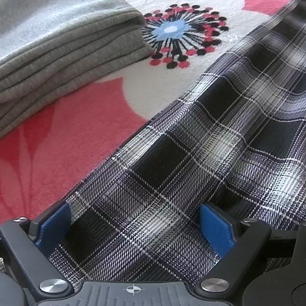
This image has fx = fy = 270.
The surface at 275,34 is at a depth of 22.3 cm.
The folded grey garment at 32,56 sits 21.1 cm from the camera.
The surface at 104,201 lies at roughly 15.5 cm from the camera.
